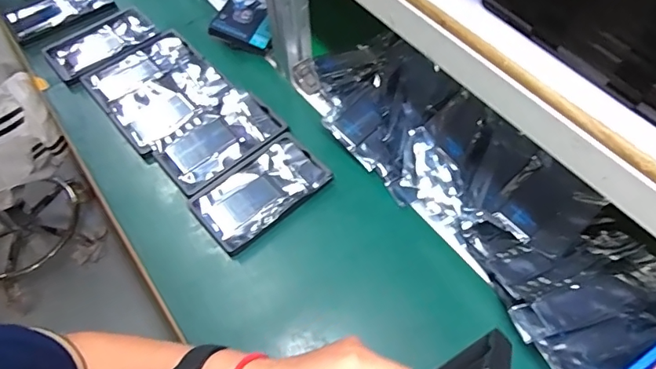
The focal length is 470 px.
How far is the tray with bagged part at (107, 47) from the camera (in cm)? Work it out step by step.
Opposite edges: (52, 68), (145, 17)
Actual size ≈ 16.5 cm
Size in the image = √((145 - 52)² + (68 - 17)²) = 106 px
Depth = focal length · actual size / size in the image = 470 · 16.5 / 106 = 73.2 cm
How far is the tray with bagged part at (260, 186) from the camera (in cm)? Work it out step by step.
Opposite edges: (208, 233), (311, 153)
Actual size ≈ 16.1 cm
Size in the image = √((311 - 208)² + (233 - 153)²) = 130 px
Depth = focal length · actual size / size in the image = 470 · 16.1 / 130 = 58.2 cm
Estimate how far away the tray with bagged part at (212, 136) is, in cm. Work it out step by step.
Opposite edges: (169, 176), (266, 107)
Actual size ≈ 15.8 cm
Size in the image = √((266 - 169)² + (176 - 107)²) = 119 px
Depth = focal length · actual size / size in the image = 470 · 15.8 / 119 = 62.4 cm
